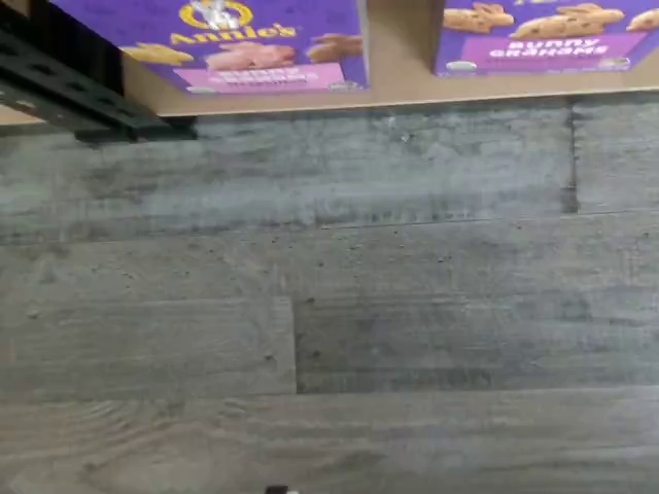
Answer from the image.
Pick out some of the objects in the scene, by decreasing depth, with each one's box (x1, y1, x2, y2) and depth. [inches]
- purple cracker box: [435, 0, 659, 77], 14.5 in
- black metal shelf post: [0, 0, 196, 143], 14.0 in
- purple cracker box: [50, 0, 369, 95], 13.5 in

